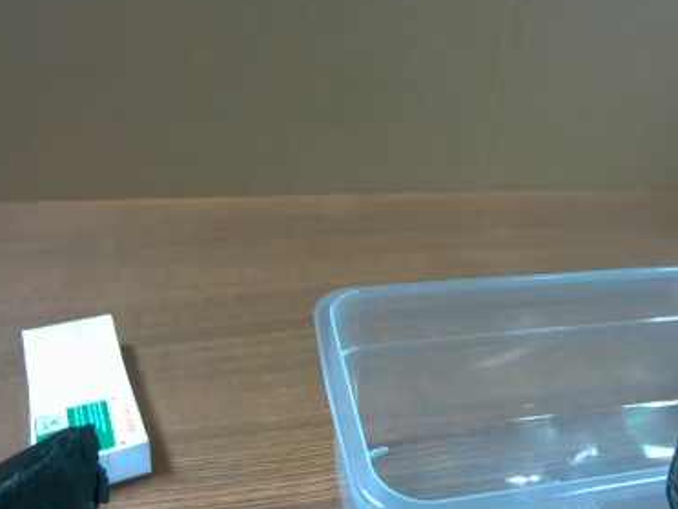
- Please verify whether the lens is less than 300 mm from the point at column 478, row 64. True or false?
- False.
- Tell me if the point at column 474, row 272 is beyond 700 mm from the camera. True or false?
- False.
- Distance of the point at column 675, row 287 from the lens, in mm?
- Roughly 315 mm.
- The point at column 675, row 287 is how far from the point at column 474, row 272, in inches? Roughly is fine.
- ~8 in
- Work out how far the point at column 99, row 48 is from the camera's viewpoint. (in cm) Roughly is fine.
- I'd estimate 54 cm.
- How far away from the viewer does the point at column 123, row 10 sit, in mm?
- I'd estimate 523 mm.
